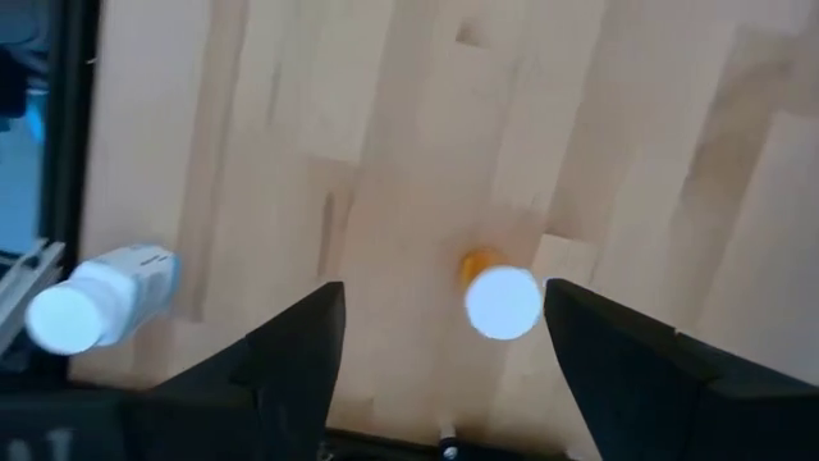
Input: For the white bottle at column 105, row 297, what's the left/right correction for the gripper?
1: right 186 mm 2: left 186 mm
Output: 2
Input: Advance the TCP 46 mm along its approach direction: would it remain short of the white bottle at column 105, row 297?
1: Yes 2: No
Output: 1
